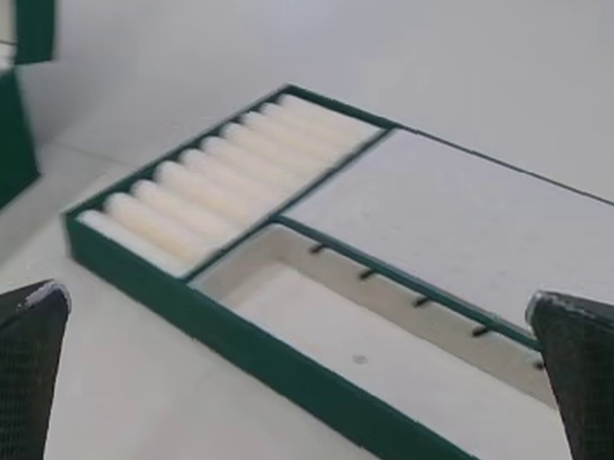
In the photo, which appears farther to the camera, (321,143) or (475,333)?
(321,143)

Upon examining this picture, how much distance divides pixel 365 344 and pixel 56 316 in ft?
0.563

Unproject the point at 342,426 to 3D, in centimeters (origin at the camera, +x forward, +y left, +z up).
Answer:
(21.8, -1.1, -6.3)

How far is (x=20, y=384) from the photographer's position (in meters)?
0.076

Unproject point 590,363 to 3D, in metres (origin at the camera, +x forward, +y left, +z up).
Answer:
(0.089, -0.036, -0.017)

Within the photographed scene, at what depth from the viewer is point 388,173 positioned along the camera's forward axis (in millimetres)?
300

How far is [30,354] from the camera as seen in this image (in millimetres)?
79

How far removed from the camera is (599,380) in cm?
8.7

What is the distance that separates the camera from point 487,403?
23.2 cm

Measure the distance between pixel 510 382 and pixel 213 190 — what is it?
0.137 meters

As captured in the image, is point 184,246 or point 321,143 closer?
point 184,246

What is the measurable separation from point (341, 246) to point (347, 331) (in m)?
0.032

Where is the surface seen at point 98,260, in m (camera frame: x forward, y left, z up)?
(0.266, 0.084, -0.012)

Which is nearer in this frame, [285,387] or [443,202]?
[285,387]

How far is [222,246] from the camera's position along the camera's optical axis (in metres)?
0.257

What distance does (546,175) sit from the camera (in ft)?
1.131

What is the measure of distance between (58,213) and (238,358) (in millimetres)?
121

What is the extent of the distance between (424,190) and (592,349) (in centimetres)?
20.4

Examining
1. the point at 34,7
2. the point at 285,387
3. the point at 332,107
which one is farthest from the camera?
the point at 332,107

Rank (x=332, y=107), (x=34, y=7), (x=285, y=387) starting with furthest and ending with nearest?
(x=332, y=107) → (x=34, y=7) → (x=285, y=387)

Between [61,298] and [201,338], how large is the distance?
0.513 ft

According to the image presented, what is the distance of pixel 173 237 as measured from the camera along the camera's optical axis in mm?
258

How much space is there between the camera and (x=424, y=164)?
11.99 inches
